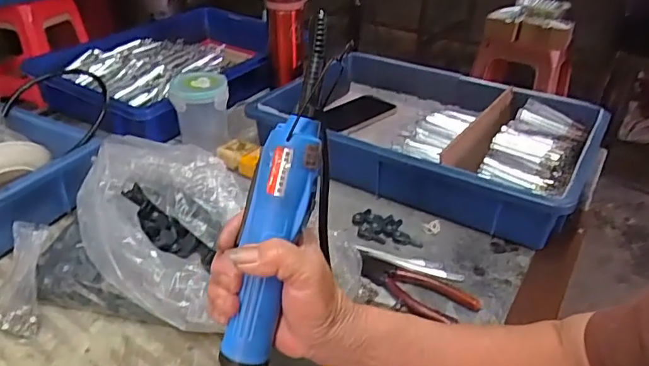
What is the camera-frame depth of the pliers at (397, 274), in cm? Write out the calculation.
Opposite edges: (361, 268), (477, 311)
True size across the view: about 12.5 cm
Size in pixels = sqrt((477 - 361)^2 + (311 - 268)^2) = 124 px
Focal length: about 500 px
Depth = focal length * true size / size in pixels = 500 * 12.5 / 124 = 50.4 cm
